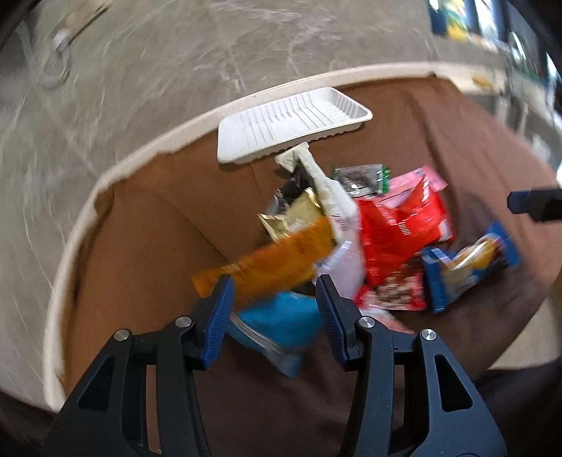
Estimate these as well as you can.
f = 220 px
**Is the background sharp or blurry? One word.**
Blurry

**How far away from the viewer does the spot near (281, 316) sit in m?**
0.15

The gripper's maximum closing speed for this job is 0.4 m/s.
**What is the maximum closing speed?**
The maximum closing speed is 0.4 m/s.

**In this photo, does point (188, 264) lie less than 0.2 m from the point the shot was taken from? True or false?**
false

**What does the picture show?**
A robot gripper's dark fingers are over a brown table holding a pile of colourful wrappers and an empty white tray.

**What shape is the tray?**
Rectangular with rounded corners

